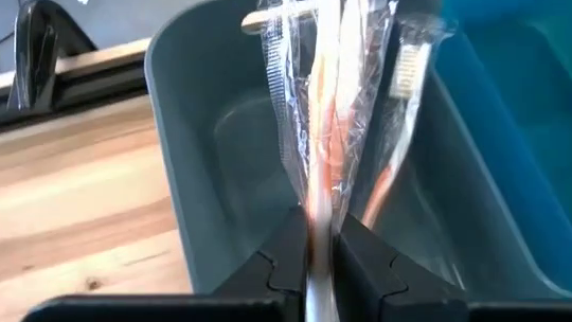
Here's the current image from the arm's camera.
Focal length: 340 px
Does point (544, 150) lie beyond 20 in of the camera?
No.
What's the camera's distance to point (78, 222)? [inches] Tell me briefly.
About 7.9 in.
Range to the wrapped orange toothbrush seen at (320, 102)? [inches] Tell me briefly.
Looks like 4.2 in.
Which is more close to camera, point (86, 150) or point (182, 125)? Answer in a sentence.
Point (182, 125) is nearer.
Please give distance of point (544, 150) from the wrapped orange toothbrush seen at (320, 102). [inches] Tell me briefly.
7.9 in or so.
